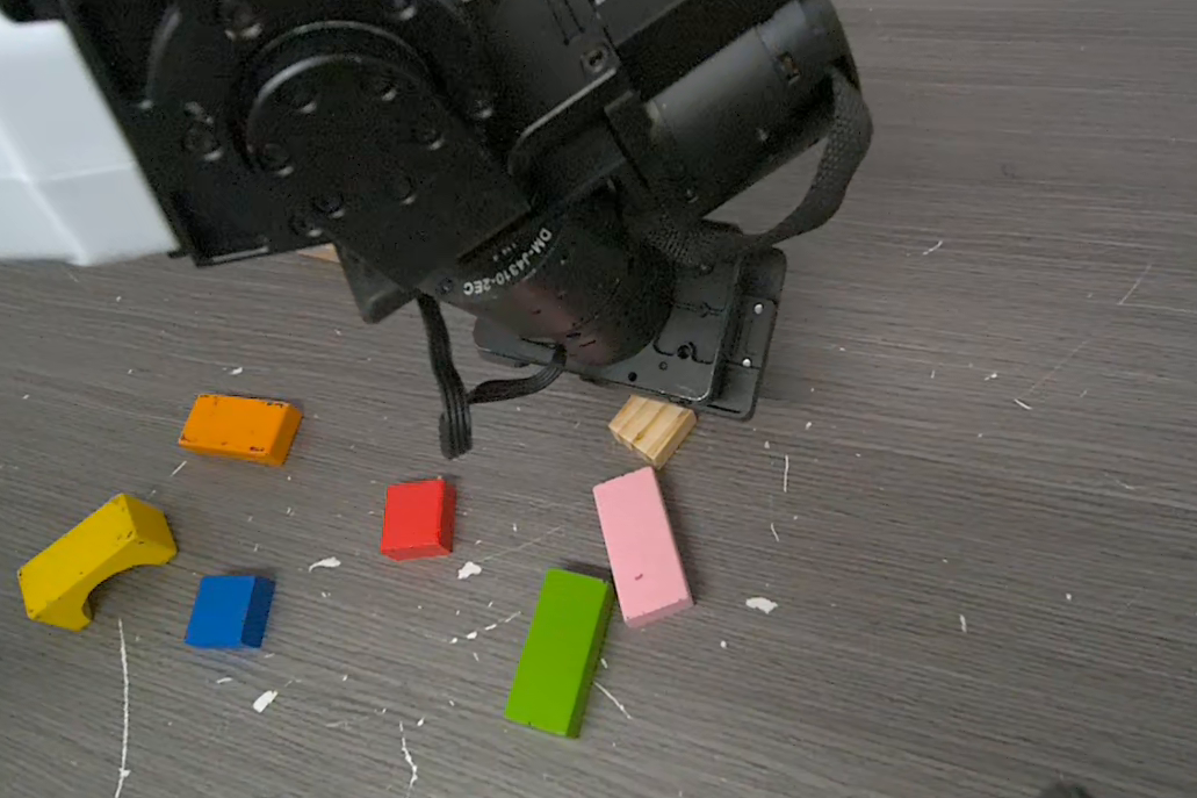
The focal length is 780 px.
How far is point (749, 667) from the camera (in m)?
0.32
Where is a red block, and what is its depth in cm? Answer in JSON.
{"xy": [417, 511], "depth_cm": 36.3}
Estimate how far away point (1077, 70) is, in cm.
42.5
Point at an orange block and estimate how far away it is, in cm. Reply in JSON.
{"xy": [246, 430], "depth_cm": 40.1}
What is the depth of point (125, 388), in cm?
44.7
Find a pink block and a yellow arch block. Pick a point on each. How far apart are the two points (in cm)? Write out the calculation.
Pink block: at (634, 522), depth ≈ 34.1 cm
Yellow arch block: at (123, 536), depth ≈ 37.0 cm
Gap across the image ≈ 24.3 cm
Depth gap = 37.0 − 34.1 = 2.9 cm
Straight-line distance = √(gap across the image² + depth gap²) = √(24.3² + 2.9²) = 24.5 cm
